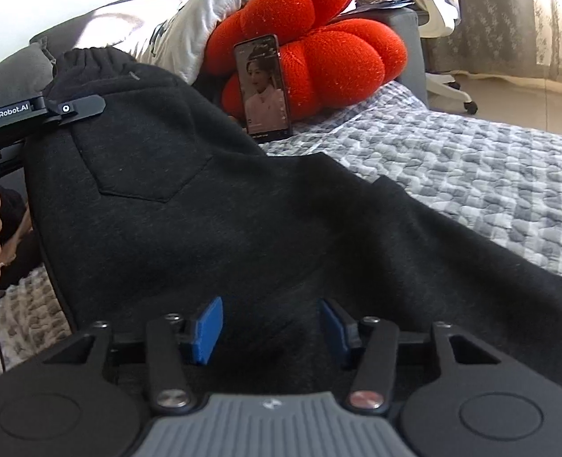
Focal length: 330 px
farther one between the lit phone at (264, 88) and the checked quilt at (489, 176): lit phone
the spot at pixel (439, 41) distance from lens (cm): 157.0
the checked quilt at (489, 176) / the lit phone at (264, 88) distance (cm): 34.3
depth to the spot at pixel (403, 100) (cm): 60.3
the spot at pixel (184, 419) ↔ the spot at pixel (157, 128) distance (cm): 24.5
